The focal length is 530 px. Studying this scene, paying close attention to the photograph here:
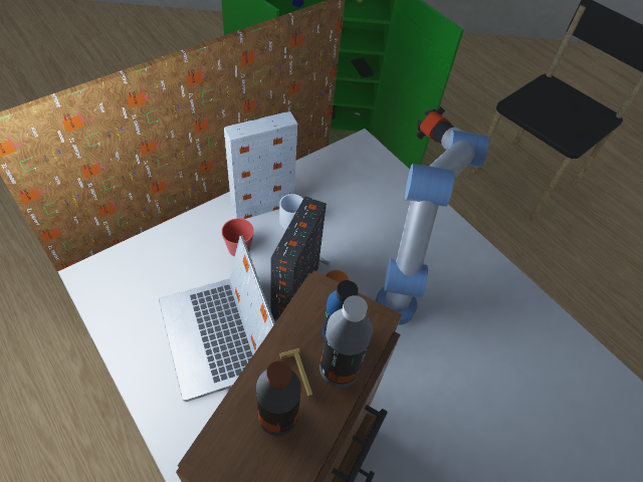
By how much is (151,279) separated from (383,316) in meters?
0.83

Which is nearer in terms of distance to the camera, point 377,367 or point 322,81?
point 377,367

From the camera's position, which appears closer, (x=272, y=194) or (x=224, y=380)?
(x=224, y=380)

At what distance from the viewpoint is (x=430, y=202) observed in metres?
1.22

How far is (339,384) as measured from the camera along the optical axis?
78.6 cm

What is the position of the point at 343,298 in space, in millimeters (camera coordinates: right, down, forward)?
(30, 80, 741)

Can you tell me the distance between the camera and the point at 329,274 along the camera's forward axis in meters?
1.46

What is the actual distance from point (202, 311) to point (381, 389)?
1.658ft

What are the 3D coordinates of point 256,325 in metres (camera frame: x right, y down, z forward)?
(-0.160, 0.209, 1.310)

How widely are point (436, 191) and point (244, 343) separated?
61.2cm

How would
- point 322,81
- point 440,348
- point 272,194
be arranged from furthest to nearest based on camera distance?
point 322,81, point 272,194, point 440,348

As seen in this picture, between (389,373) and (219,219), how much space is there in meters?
0.68

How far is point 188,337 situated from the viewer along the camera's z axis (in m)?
1.36

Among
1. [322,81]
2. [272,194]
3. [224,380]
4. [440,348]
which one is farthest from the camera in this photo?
[322,81]

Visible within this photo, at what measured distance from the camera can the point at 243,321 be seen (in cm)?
140.4

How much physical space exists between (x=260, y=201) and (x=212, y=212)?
16.2cm

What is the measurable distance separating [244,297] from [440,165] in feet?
1.93

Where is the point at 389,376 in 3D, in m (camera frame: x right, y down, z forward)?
(0.171, 0.342, 1.359)

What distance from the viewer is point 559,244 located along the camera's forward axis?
2.63 meters

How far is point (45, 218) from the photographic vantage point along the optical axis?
156.3 centimetres

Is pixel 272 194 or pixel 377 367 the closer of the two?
pixel 377 367

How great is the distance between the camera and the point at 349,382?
78.5 centimetres

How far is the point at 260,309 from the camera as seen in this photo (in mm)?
1267
